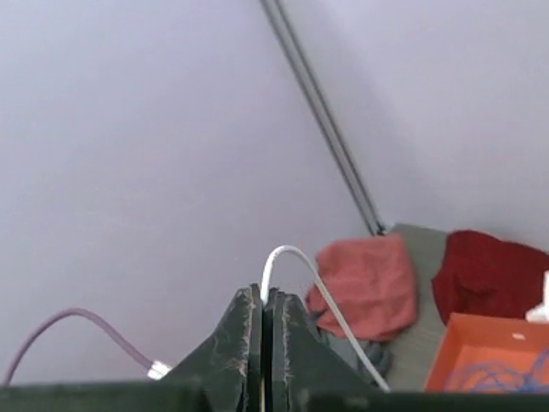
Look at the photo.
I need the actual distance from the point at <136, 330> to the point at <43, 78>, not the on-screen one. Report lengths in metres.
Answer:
0.414
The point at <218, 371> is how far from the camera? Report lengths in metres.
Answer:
0.085
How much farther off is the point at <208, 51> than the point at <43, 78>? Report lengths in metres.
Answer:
0.144
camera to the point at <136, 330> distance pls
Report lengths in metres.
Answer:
0.908
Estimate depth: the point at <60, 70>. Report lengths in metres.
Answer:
0.792
